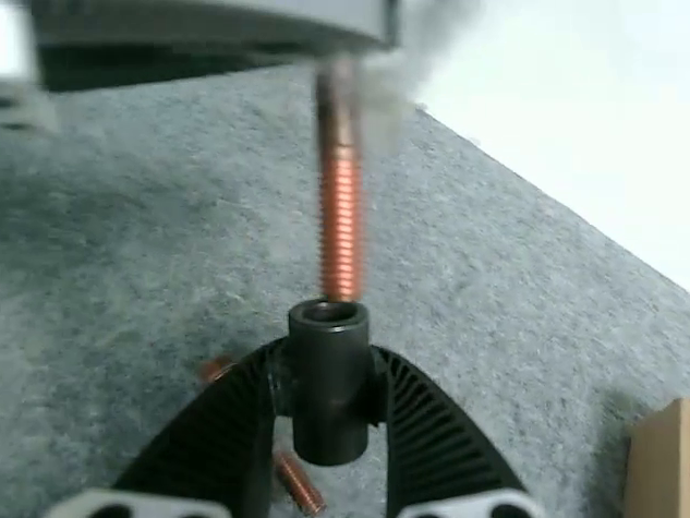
What's the distance from my viewpoint to the black sleeve at (329, 382)?
(A) 0.109 meters
(B) 0.061 meters
(C) 0.193 meters
(A)
Find the distance between the spot at pixel (409, 141) and the camera.
(A) 1.583 meters
(B) 0.421 meters
(C) 0.817 meters
(B)
Which is the more distant of the loose copper bolt at (299, 484) and the spot at pixel (189, 344)?
(A) the spot at pixel (189, 344)
(B) the loose copper bolt at (299, 484)
(A)
What depth does the camera see the spot at pixel (479, 94) at?
(A) 0.439 meters
(B) 0.822 meters
(C) 1.539 meters
(A)
Which one is more distant from the lens: the spot at pixel (422, 108) or the spot at pixel (133, 483)?
(A) the spot at pixel (422, 108)
(B) the spot at pixel (133, 483)
(A)
what is distance of the spot at pixel (470, 92) to the camera
(A) 0.443 meters
(B) 0.154 meters
(C) 0.311 meters
(D) 0.219 meters
(A)
What's the depth of the spot at pixel (507, 292) in this frame?
(A) 0.664 meters
(B) 0.156 meters
(C) 0.075 meters
(D) 0.322 meters
(D)
Say how far the spot at pixel (422, 108) is from the black sleeve at (329, 382).
(A) 0.103 meters
(B) 0.822 meters
(C) 0.206 meters
(D) 0.412 meters
(D)
